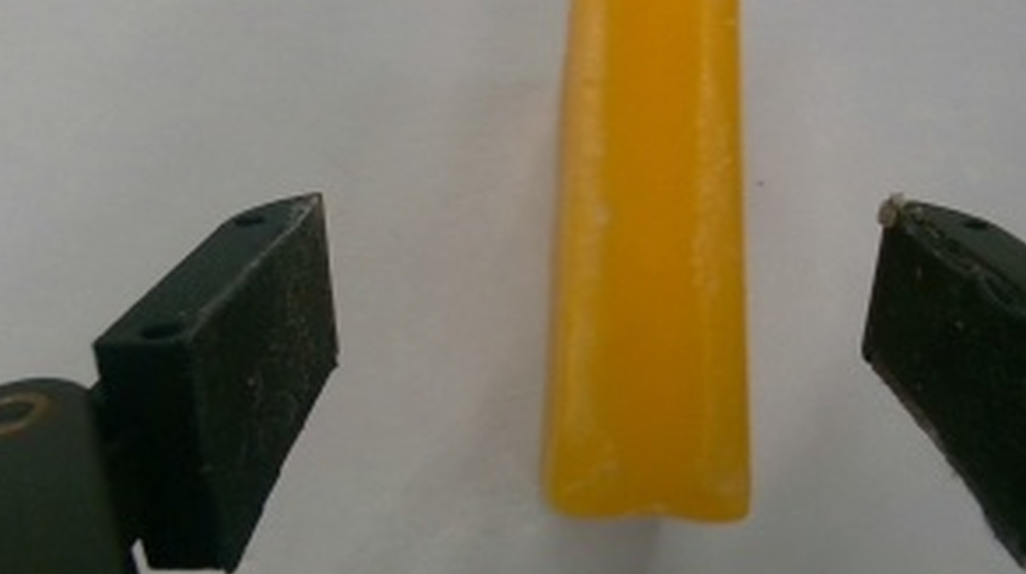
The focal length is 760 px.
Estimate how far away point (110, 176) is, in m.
0.191
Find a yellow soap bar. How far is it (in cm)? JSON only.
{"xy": [649, 376], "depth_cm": 11.4}
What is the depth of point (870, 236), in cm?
19.5
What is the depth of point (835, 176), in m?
0.198
